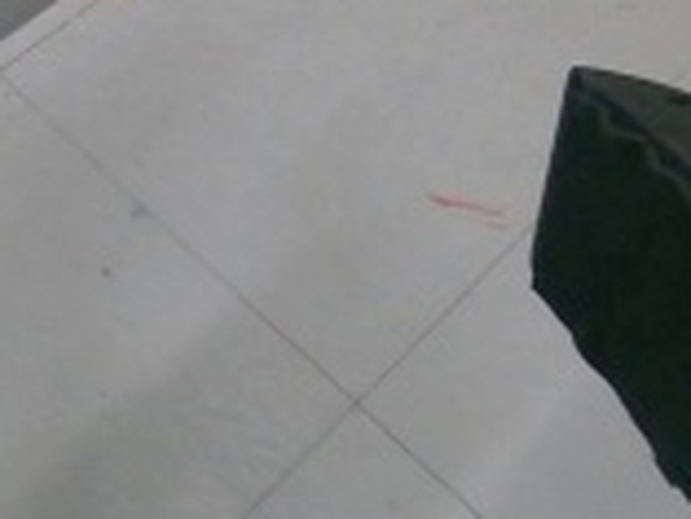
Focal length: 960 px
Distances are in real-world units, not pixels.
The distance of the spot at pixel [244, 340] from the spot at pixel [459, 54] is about 0.074 m.
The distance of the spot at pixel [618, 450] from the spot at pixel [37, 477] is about 0.089 m.
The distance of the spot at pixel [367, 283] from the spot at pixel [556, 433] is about 0.037 m.
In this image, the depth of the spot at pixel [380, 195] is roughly 0.175 m.
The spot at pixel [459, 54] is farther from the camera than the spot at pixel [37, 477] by 0.049 m.
